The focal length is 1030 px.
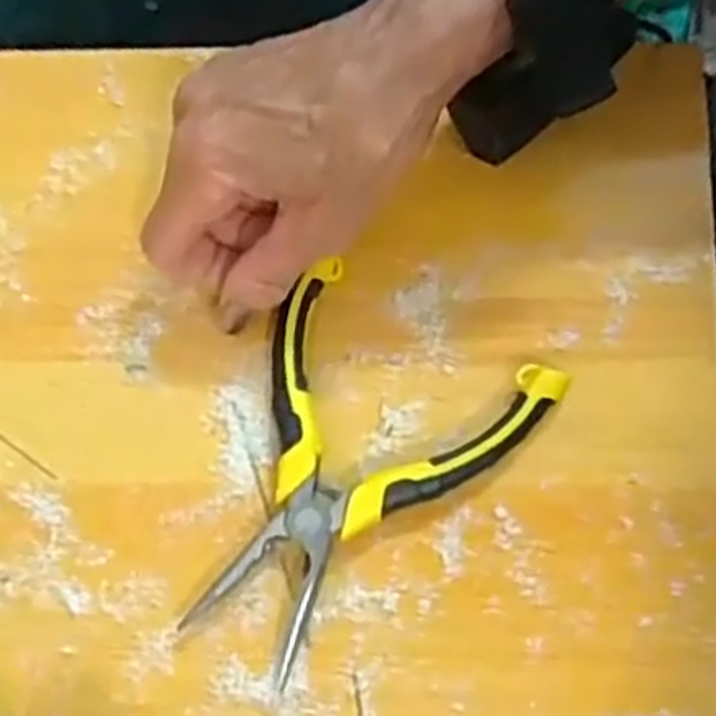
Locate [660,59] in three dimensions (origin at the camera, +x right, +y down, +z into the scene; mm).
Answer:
(126, -124, 428)

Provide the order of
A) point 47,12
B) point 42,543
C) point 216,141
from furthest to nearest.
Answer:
point 47,12 → point 42,543 → point 216,141

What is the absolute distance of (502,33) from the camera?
1.054 ft

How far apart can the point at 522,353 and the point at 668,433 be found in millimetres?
61

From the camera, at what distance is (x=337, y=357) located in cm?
39.0

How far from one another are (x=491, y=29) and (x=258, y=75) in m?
0.080

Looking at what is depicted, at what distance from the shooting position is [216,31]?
64.9 centimetres

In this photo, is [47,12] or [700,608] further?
[47,12]

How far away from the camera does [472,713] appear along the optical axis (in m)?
0.354

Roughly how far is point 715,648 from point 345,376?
163mm

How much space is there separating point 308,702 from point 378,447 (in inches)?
3.64

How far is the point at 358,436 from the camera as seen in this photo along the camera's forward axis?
380 mm

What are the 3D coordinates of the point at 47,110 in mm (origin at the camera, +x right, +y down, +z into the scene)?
(-123, -98, 418)

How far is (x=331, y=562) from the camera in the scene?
367mm

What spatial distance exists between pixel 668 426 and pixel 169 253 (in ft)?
0.626

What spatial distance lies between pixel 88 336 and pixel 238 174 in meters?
0.098

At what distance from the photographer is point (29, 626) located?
1.215 feet

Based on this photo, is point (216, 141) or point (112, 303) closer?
point (216, 141)

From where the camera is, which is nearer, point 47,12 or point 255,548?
point 255,548

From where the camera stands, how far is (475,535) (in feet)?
1.207

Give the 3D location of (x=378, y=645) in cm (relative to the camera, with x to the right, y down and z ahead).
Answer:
(0.7, 10.1, 36.1)

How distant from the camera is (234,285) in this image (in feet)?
1.218

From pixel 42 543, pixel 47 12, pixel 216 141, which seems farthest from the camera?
pixel 47 12
